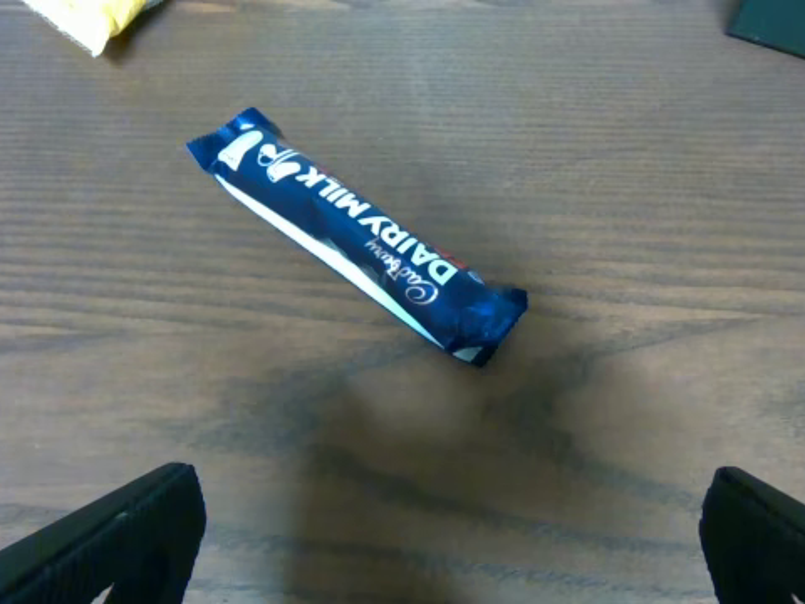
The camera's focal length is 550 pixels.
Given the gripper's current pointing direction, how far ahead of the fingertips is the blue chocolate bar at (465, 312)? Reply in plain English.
Along the tool axis, the blue chocolate bar at (465, 312) sits beyond the tool tip by 9.9 centimeters.
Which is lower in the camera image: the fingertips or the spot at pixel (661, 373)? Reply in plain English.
In the camera image, the fingertips appear lower than the spot at pixel (661, 373).
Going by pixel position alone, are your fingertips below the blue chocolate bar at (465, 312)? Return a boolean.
True.
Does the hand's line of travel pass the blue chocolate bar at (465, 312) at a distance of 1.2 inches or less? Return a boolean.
true
